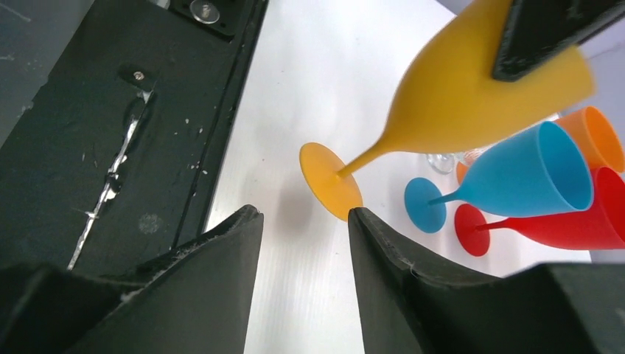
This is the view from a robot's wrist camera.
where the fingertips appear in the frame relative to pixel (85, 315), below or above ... above
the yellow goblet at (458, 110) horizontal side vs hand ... right
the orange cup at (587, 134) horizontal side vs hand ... right
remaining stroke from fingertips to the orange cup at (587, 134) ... 16.4cm
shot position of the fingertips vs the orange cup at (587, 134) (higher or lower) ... lower
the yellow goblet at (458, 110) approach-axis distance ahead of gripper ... 6.0cm
